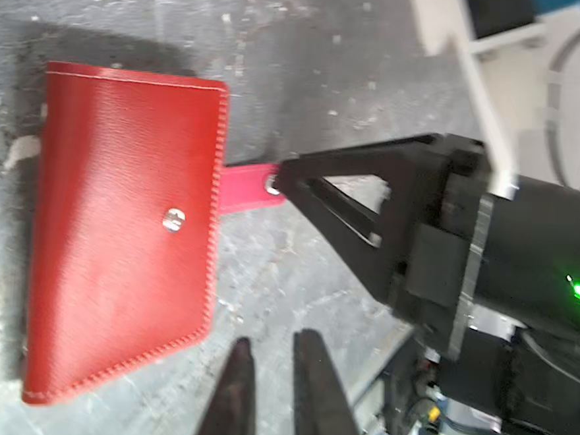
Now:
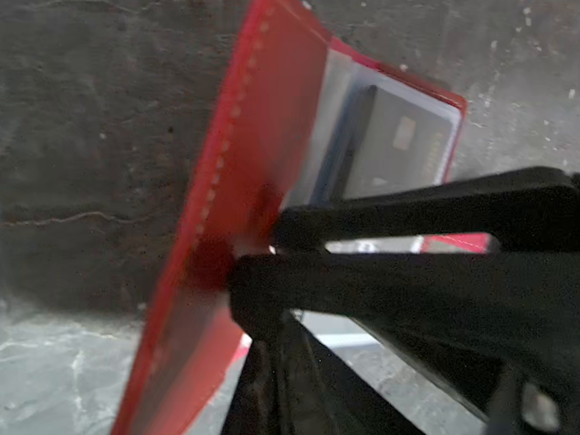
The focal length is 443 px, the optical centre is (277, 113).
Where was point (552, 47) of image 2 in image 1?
[298, 3]
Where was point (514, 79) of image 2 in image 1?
[263, 43]
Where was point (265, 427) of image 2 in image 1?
on the gripper
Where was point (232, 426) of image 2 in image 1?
on the gripper
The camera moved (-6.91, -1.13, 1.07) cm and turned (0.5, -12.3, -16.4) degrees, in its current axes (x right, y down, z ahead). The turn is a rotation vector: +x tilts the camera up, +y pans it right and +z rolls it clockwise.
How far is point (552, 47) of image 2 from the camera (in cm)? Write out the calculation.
Same point in image 1: (298, 3)
Lens distortion: small, but non-square pixels can throw off triangulation
Depth ≈ 24.9 cm
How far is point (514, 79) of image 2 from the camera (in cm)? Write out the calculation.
Same point in image 1: (263, 43)
Lens distortion: small
Without the rotation = (263, 43) rotated by (-0.5, 12.3, 16.4) degrees = (378, 58)
Parallax in x = 378 - 514 = -136 px
Pixels from centre = 378 - 277 = 101 px
Depth = (focal length * move right - pixels from centre * move ahead) / parallax = (443 * (-6.91) - 101 * 1.07) / (-136) = (-3061.13 - 108.07) / (-136) = -3169.2 / (-136) = 23.3 cm
